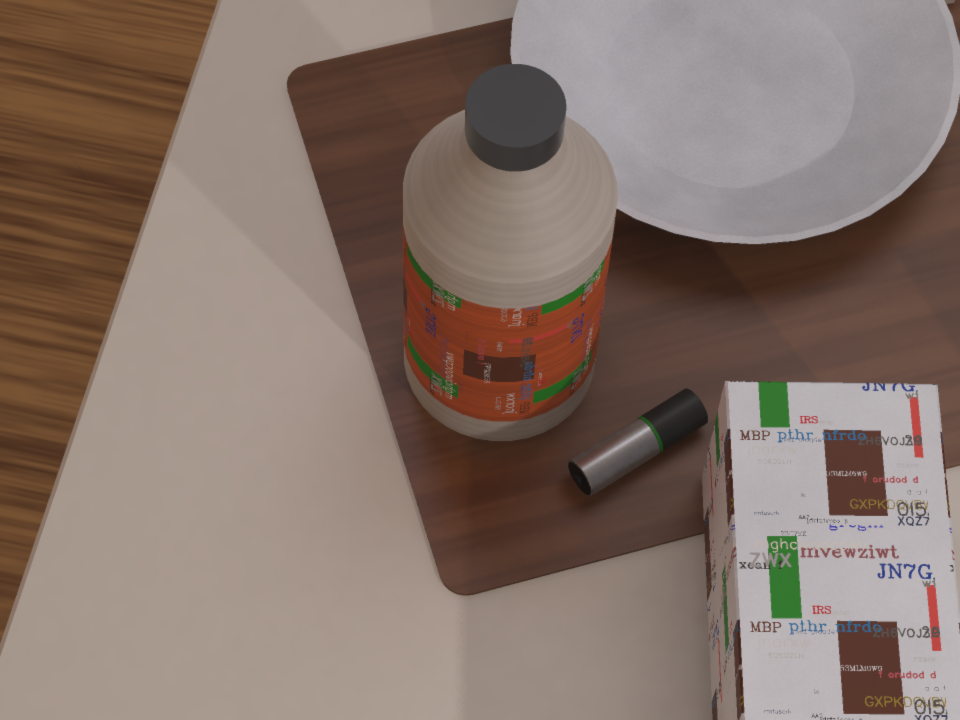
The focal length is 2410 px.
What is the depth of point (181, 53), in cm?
169.2
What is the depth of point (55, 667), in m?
0.793
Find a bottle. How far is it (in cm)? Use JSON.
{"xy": [505, 258], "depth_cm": 73.6}
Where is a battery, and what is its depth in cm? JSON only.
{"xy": [638, 442], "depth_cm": 82.0}
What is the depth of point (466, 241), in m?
0.737
